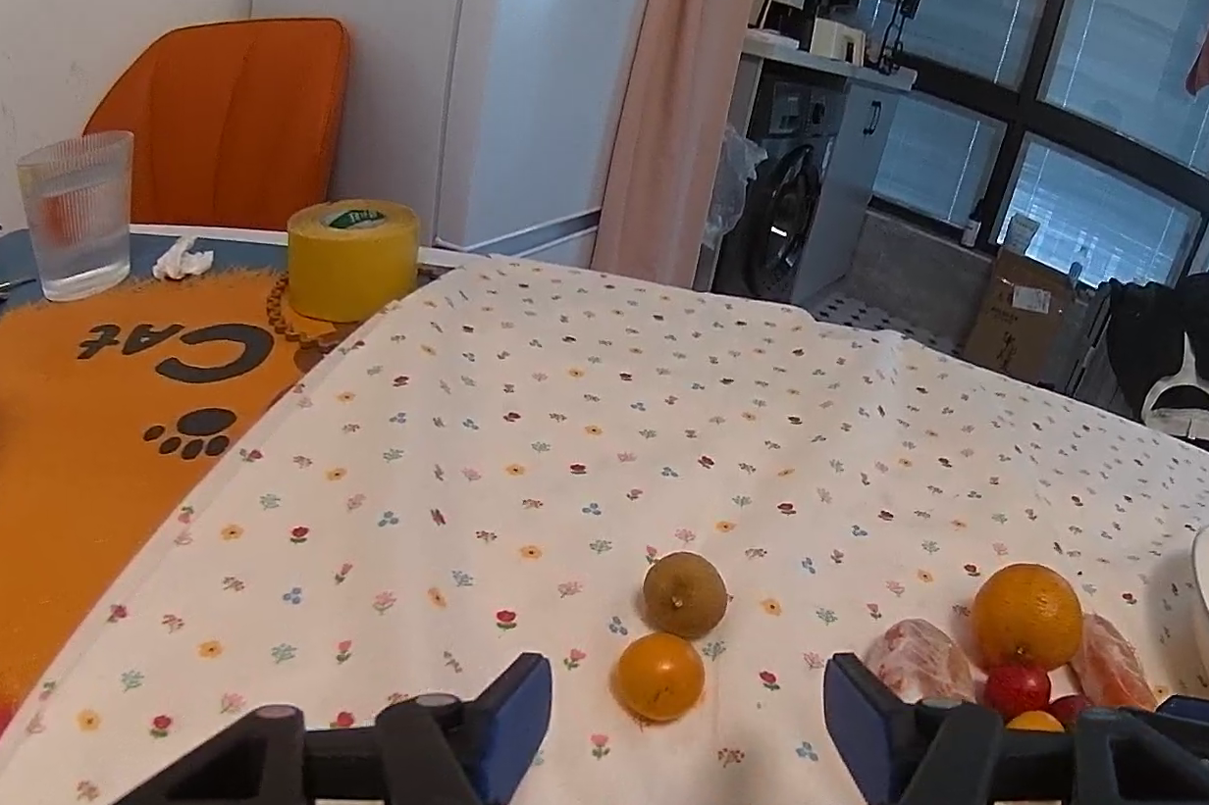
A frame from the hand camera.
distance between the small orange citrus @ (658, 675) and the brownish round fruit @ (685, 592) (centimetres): 3.4
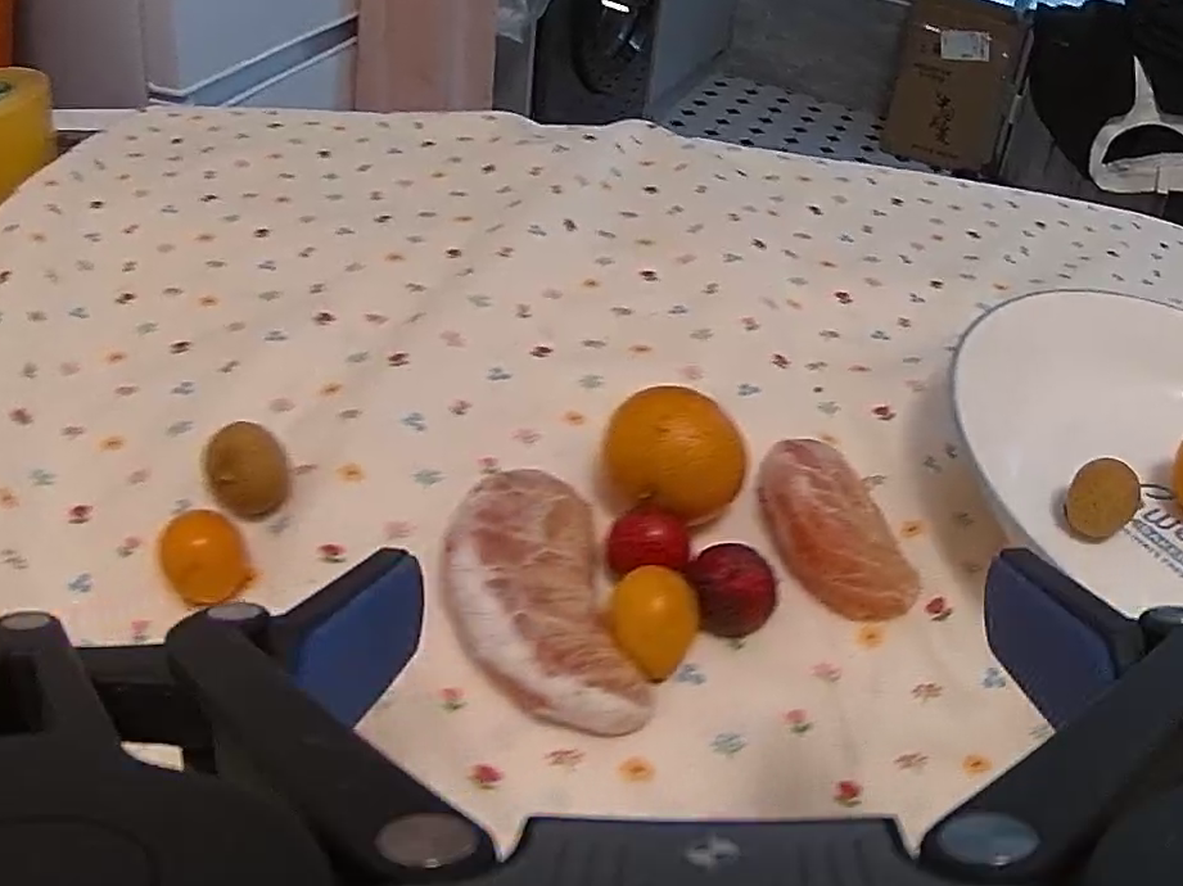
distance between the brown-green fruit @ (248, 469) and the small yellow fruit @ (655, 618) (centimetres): 12.4
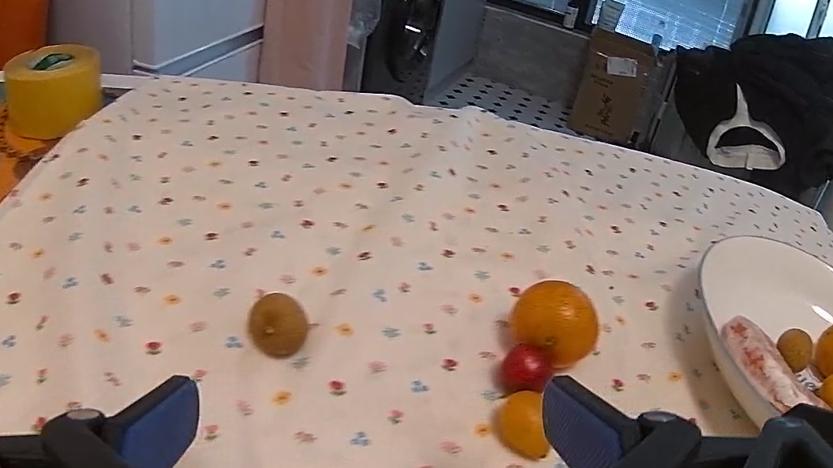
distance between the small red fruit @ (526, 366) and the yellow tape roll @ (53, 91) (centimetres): 36.6
